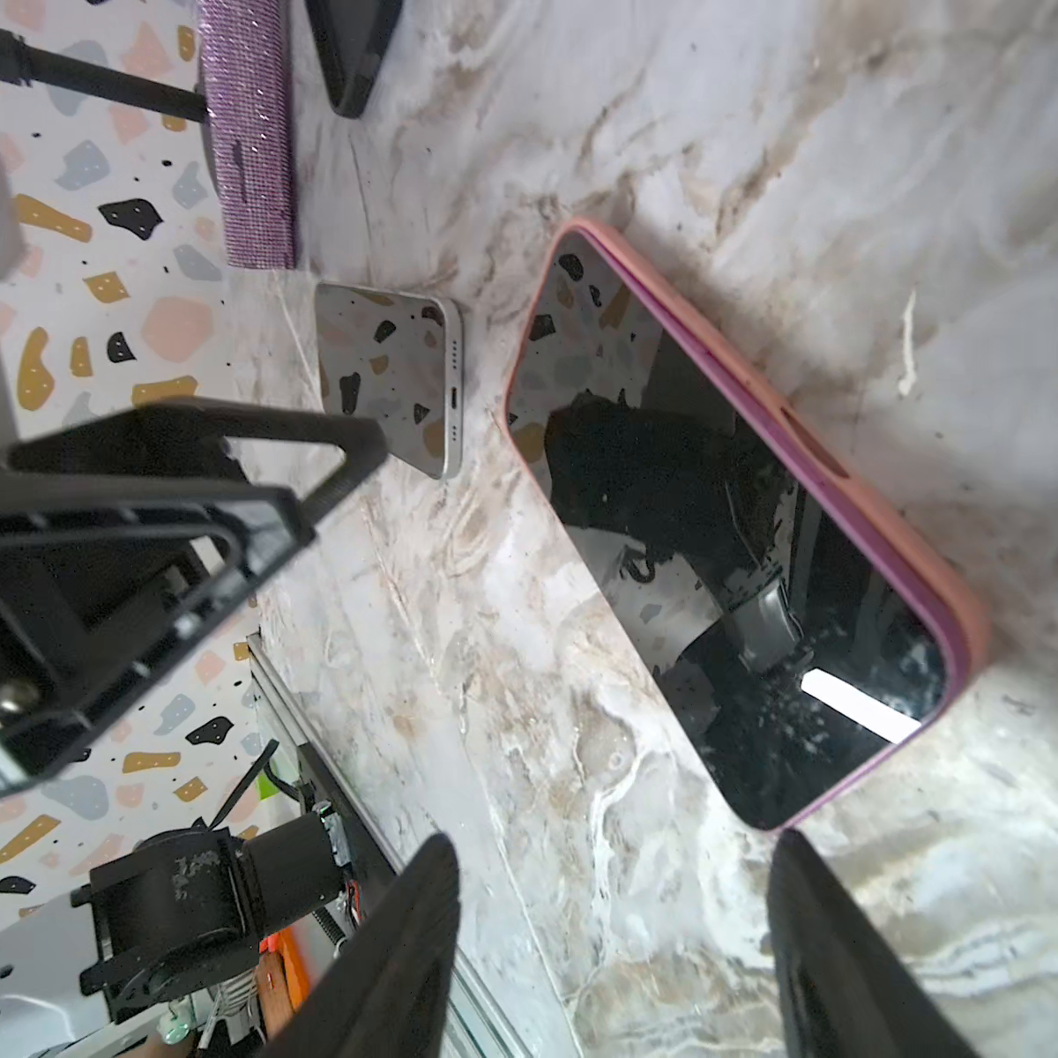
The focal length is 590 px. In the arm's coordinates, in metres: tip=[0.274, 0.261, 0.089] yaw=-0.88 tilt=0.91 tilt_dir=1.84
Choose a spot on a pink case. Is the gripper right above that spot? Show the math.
Pink case: at (899, 553)
Going straight down, the gripper lands at: (789, 752)
Gap right in the image: about 0.020 m
Gap up in the image: about 0.043 m
Image right, in the arm's axes = (cos(yaw), sin(yaw)) = (cos(-0.88), sin(-0.88)) = (0.637, -0.771)
Image up, in the arm's axes = (-sin(yaw), cos(yaw)) = (0.771, 0.637)
Move = gap right * image right + gap up * image up = 0.020 * (0.637, -0.771) + 0.043 * (0.771, 0.637) = (0.046, 0.012) m
Target = tip + move = (0.274, 0.261) + (0.046, 0.012) = (0.320, 0.273) m
Distance to move = sqrt(0.046^2 + 0.012^2) = 0.048 m
Lined up (within 0.02 m)? 0.048 >= 0.02, so no
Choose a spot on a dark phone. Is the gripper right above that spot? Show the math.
Dark phone: at (353, 53)
Going straight down, the gripper lands at: (789, 752)
Gap right in the image: about -0.221 m
Gap up in the image: about 0.218 m
Image right, in the arm's axes = (cos(yaw), sin(yaw)) = (cos(-0.88), sin(-0.88)) = (0.637, -0.771)
Image up, in the arm's axes = (-sin(yaw), cos(yaw)) = (0.771, 0.637)
Move = gap right * image right + gap up * image up = -0.221 * (0.637, -0.771) + 0.218 * (0.771, 0.637) = (0.027, 0.309) m
Target = tip + move = (0.274, 0.261) + (0.027, 0.309) = (0.301, 0.570) m
Distance to move = sqrt(0.027^2 + 0.309^2) = 0.310 m
Lined up (within 0.02 m)? 0.310 >= 0.02, so no
